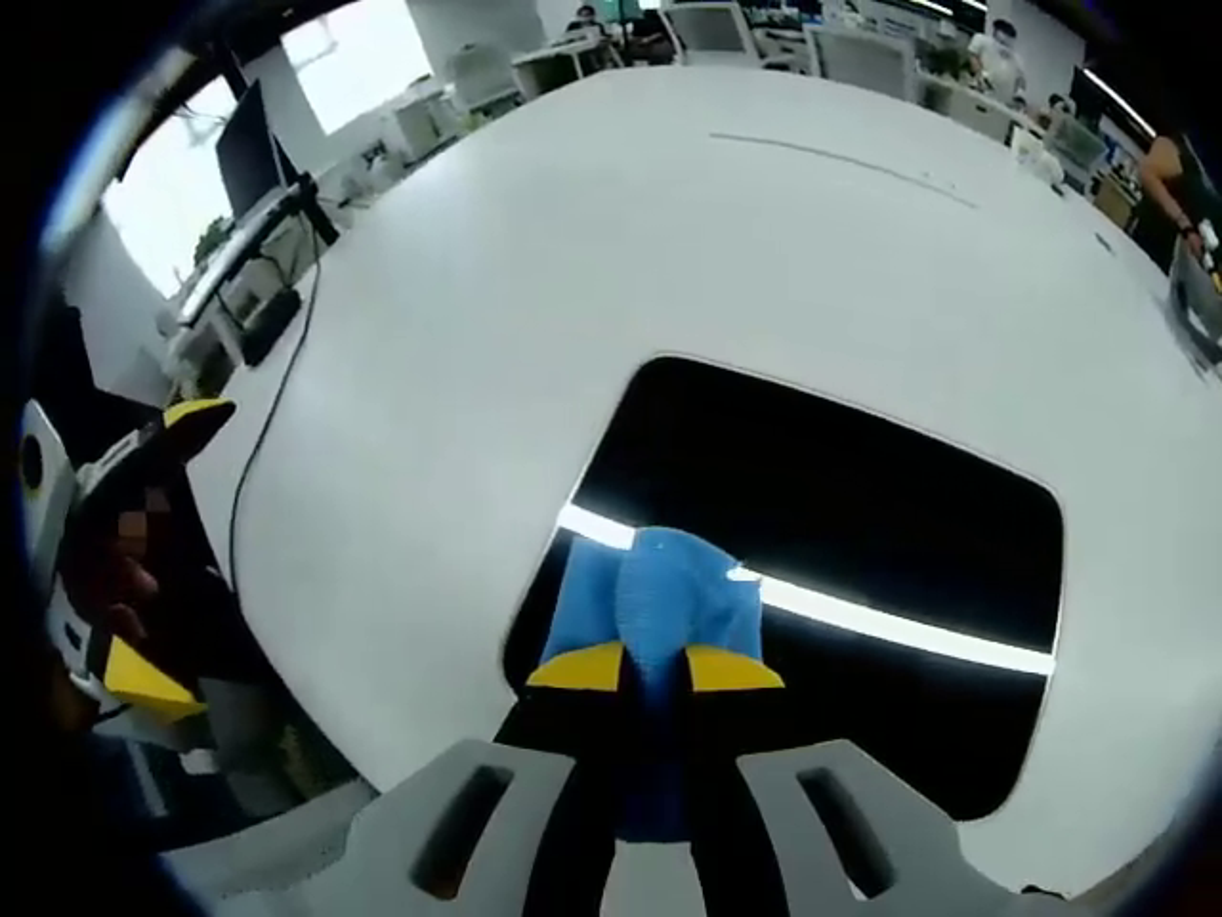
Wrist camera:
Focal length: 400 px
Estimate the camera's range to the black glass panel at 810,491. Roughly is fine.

14 cm.

